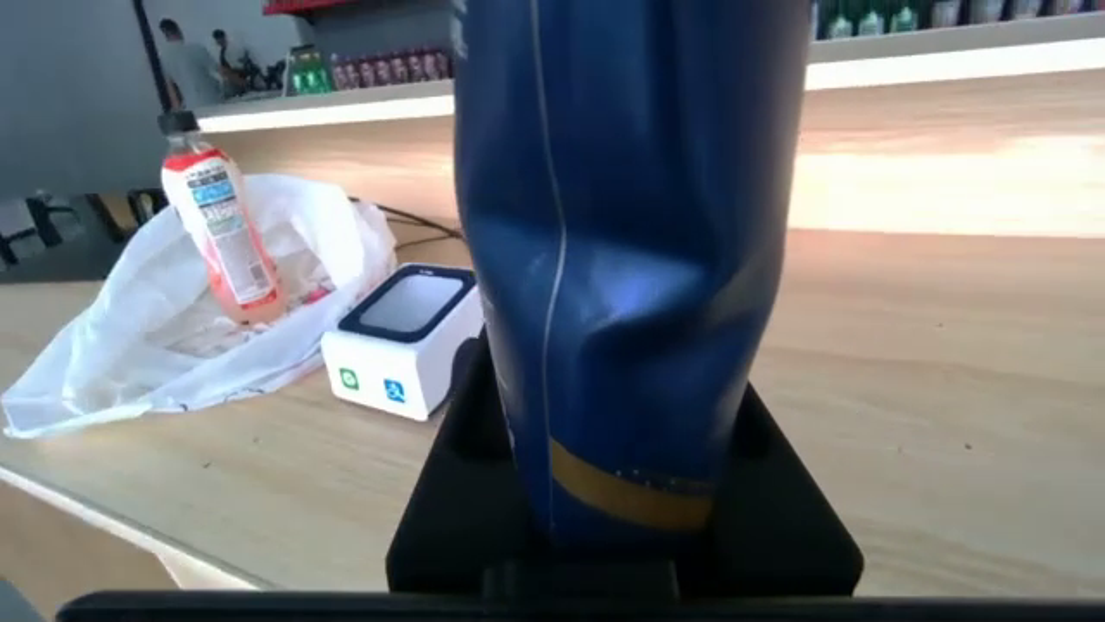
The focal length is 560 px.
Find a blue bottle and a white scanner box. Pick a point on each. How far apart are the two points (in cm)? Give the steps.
Blue bottle: pixel (631, 97), depth ≈ 4.4 cm
White scanner box: pixel (392, 344), depth ≈ 38.1 cm
Offset across the image ≈ 11.9 cm
Depth offset = 38.1 - 4.4 = 33.7 cm
Straight-line distance = sqrt(offset across the image^2 + depth offset^2) = sqrt(11.9^2 + 33.7^2) = 35.7 cm
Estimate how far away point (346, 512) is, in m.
0.337
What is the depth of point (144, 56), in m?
0.706
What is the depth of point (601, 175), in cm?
4.8
